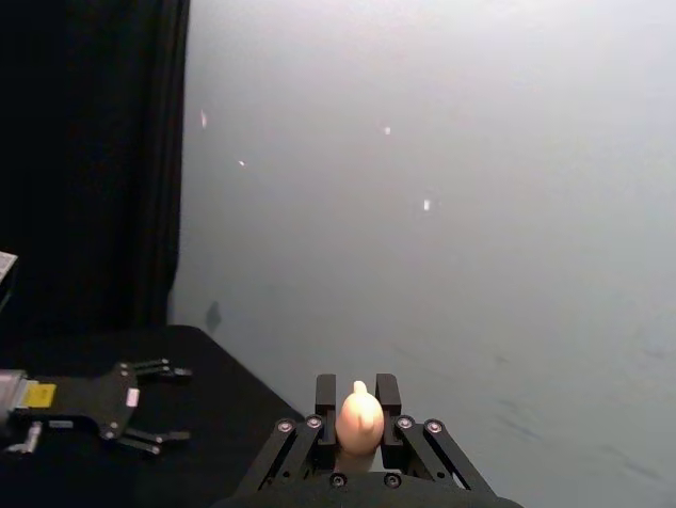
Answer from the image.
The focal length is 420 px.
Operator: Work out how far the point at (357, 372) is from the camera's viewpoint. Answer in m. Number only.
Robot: 0.58
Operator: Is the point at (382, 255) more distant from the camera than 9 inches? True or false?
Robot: true
